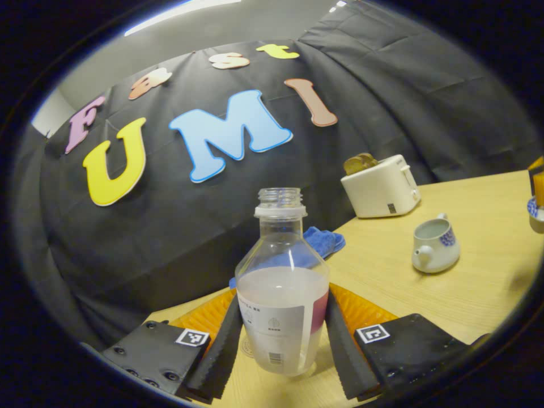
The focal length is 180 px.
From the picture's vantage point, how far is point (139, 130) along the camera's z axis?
0.51 metres

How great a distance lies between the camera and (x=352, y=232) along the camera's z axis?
495 millimetres

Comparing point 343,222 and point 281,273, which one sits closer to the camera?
point 281,273

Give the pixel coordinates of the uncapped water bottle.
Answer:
(282, 294)

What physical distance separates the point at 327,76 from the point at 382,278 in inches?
39.24

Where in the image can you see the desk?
(481, 284)

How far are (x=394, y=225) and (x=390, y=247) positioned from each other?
0.11 meters

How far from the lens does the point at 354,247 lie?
407mm

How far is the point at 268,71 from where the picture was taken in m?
0.64

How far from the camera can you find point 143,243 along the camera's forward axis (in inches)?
19.05

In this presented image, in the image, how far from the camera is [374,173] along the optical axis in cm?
41.8

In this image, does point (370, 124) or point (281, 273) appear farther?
point (370, 124)

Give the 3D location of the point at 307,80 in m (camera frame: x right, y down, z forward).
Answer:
(0.166, -0.687, 0.674)

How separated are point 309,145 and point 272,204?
59.0 centimetres

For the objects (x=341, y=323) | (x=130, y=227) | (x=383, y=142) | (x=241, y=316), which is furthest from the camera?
(x=383, y=142)

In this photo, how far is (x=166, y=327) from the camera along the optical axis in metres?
0.06

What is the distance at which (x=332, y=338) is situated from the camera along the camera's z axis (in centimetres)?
7.4

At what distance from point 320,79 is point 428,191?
2.550 feet

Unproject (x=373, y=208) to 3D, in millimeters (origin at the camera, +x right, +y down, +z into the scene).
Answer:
(304, 13, 485)
